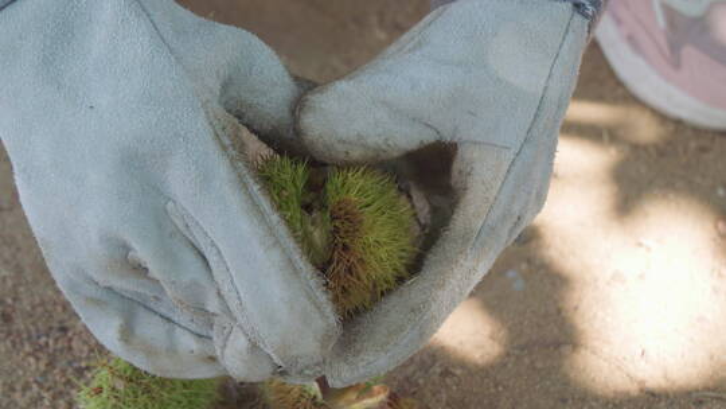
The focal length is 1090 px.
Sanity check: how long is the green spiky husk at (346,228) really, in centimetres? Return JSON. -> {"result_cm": 7.7}
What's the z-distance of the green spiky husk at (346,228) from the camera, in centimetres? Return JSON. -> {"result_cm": 48.3}
